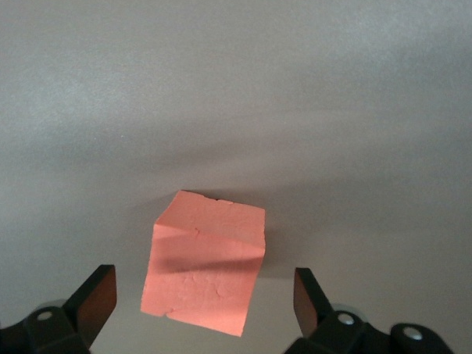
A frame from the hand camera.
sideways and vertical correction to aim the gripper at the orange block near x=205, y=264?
right: 0.0 cm, then up: 1.0 cm

